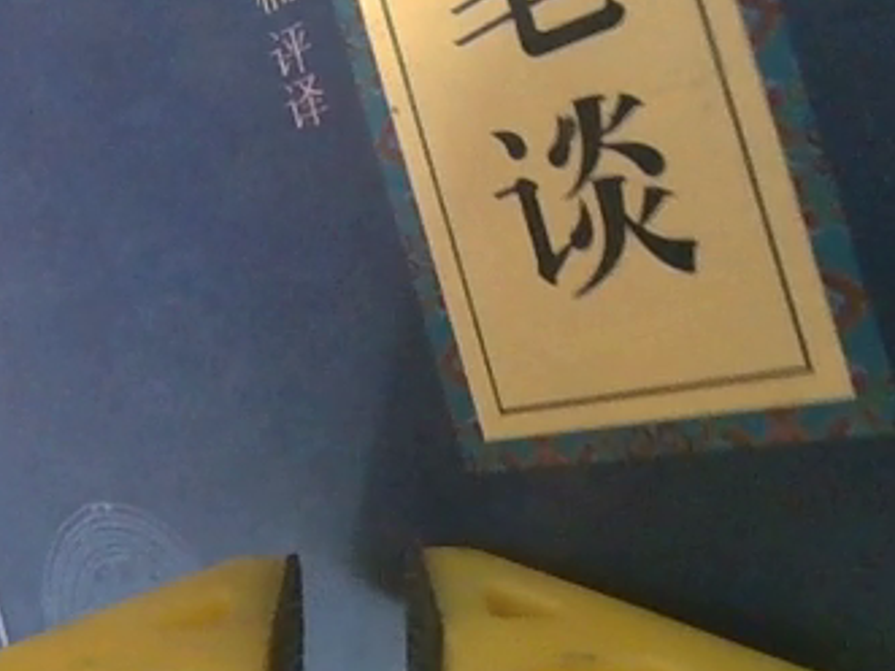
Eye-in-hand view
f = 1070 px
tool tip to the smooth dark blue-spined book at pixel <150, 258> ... 4.2 cm
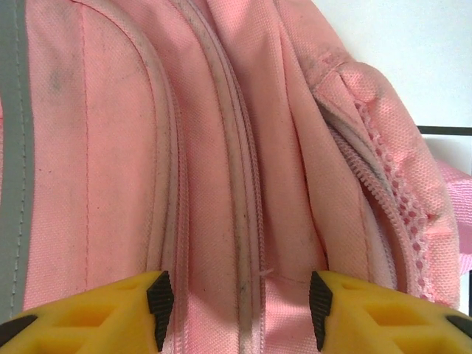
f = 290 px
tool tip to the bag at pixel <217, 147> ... 4.7 cm
